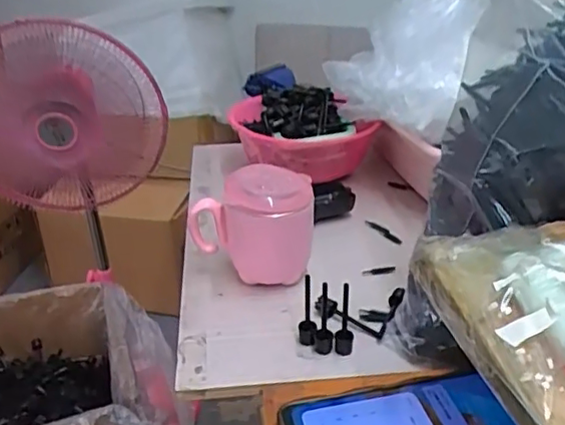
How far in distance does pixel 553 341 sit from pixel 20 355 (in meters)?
0.978

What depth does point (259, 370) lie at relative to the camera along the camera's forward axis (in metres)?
0.465

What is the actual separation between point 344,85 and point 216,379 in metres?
0.370

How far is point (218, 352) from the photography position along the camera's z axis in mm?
491

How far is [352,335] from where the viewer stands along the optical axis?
48.3cm

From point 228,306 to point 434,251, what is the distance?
0.798 feet

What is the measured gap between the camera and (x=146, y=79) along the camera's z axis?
98.2cm

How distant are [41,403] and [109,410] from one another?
214 millimetres

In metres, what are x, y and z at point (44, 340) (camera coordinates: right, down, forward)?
(-0.414, 0.222, 1.049)

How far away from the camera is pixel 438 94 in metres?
0.604

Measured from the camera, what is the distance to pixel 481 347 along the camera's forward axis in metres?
0.284

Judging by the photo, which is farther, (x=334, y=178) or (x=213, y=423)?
(x=213, y=423)

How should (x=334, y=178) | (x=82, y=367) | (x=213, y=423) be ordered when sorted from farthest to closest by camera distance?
(x=213, y=423), (x=82, y=367), (x=334, y=178)

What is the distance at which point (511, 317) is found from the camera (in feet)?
0.938

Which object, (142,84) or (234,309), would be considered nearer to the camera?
(234,309)

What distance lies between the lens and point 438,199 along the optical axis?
1.555 feet

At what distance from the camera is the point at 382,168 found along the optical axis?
0.792m

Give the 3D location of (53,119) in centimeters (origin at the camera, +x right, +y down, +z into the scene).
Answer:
(-36.3, -14.7, 95.5)

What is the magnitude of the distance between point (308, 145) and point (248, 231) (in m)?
0.188

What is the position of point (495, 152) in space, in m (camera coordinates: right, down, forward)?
(0.139, -0.039, 0.395)

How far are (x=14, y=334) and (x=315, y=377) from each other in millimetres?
741

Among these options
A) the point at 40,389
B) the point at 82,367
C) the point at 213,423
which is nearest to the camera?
the point at 40,389

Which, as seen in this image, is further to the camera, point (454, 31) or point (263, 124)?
point (263, 124)
